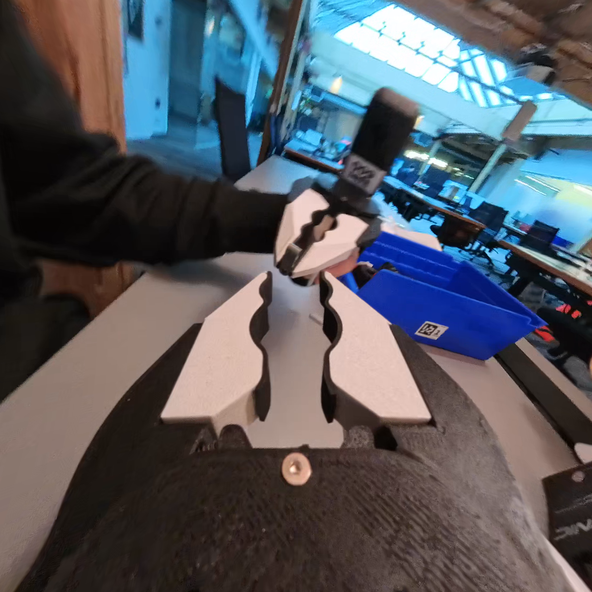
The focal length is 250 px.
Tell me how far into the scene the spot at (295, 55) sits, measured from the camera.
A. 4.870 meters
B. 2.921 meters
A
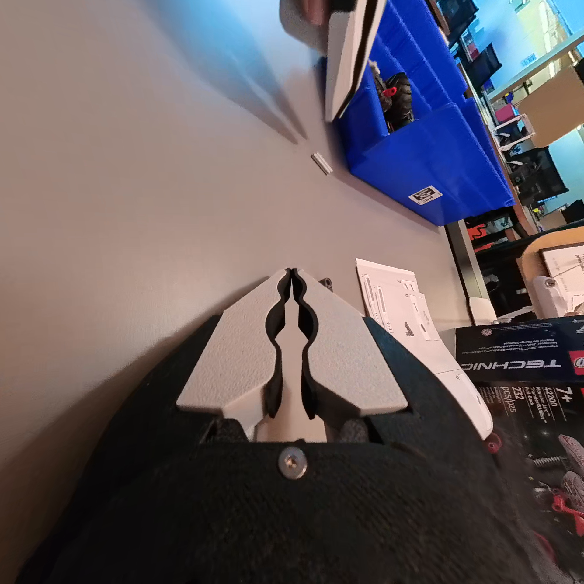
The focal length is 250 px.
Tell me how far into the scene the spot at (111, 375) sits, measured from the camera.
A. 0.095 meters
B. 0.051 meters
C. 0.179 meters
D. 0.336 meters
A
